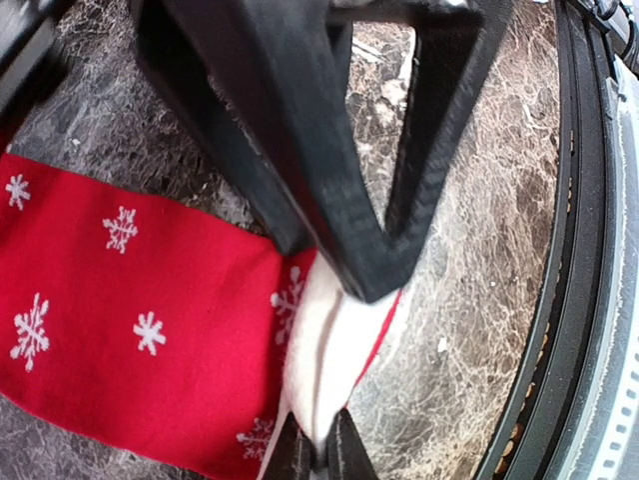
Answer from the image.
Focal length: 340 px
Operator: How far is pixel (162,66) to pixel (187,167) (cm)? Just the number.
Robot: 4.4
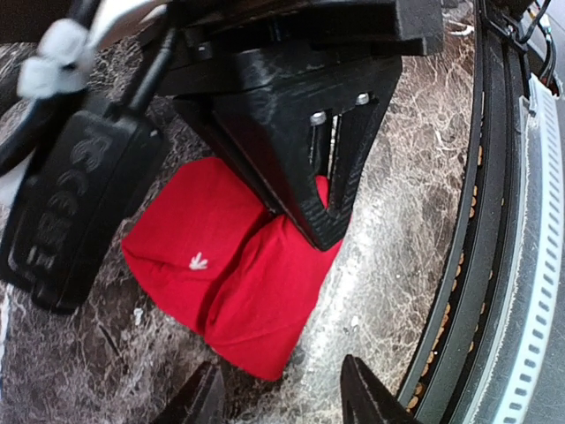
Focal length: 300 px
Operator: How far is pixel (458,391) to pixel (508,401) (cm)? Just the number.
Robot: 5.3
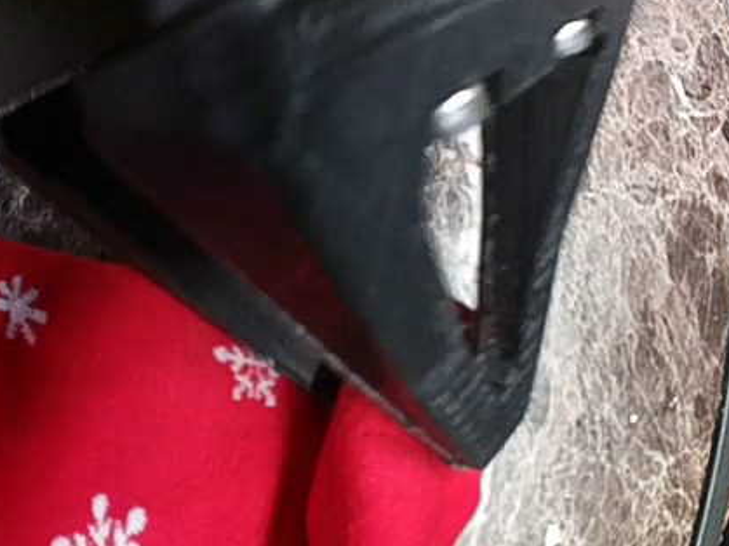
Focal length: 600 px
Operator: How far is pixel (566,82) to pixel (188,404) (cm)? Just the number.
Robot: 8.2
